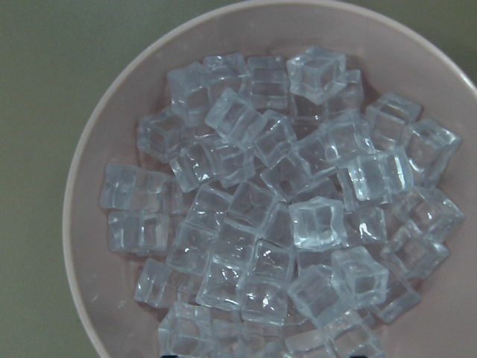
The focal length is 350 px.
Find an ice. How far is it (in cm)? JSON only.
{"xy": [360, 279], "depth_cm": 18.3}
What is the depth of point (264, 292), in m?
0.199
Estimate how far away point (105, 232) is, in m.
0.184
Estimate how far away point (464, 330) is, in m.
0.178
